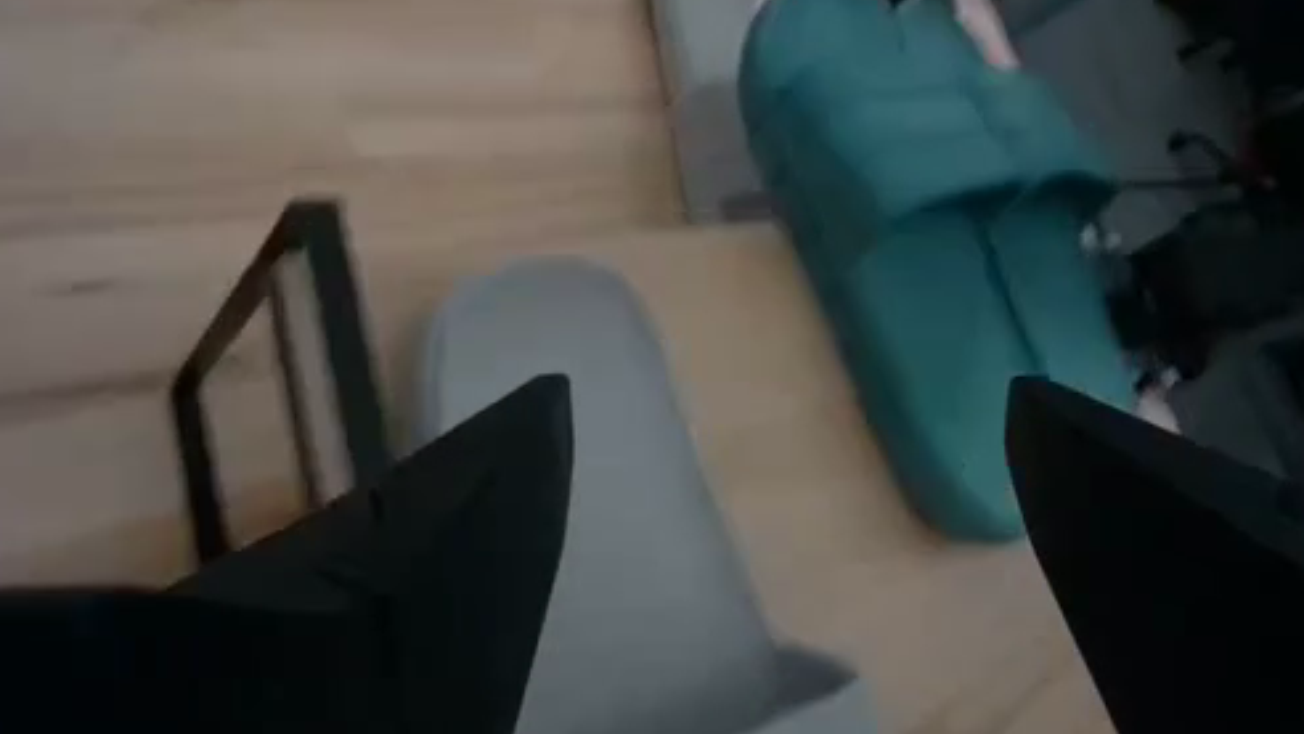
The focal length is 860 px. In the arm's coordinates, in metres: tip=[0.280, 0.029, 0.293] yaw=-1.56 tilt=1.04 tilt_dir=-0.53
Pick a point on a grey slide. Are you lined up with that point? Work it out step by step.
Grey slide: at (663, 663)
Going straight down, the gripper lands at: (198, 618)
Error right in the picture ≈ 0.080 m
Error up in the picture ≈ -0.019 m
Picture right, in the arm's axes = (cos(yaw), sin(yaw)) = (cos(-1.56), sin(-1.56)) = (0.011, -1.000)
Picture up, in the arm's axes = (-sin(yaw), cos(yaw)) = (1.000, 0.011)
Move = error right × picture right + error up × picture up = 0.080 × (0.011, -1.000) + (-0.019) × (1.000, 0.011) = (-0.018, -0.080) m
Goal = tip + move = (0.280, 0.029) + (-0.018, -0.080) = (0.262, -0.051) m
Length of the move = √((-0.018)² + (-0.080)²) = 0.082 m
Lined up (within 0.02 m)? 0.082 ≥ 0.02, so no
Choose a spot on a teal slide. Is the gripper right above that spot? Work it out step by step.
Teal slide: at (939, 186)
Going straight down, the gripper lands at: (198, 618)
Error right in the picture ≈ 0.175 m
Error up in the picture ≈ 0.153 m
Picture right, in the arm's axes = (cos(yaw), sin(yaw)) = (cos(-1.56), sin(-1.56)) = (0.011, -1.000)
Picture up, in the arm's axes = (-sin(yaw), cos(yaw)) = (1.000, 0.011)
Move = error right × picture right + error up × picture up = 0.175 × (0.011, -1.000) + 0.153 × (1.000, 0.011) = (0.155, -0.173) m
Goal = tip + move = (0.280, 0.029) + (0.155, -0.173) = (0.435, -0.144) m
Length of the move = √(0.155² + (-0.173)²) = 0.232 m
Lined up (within 0.02 m)? 0.232 ≥ 0.02, so no
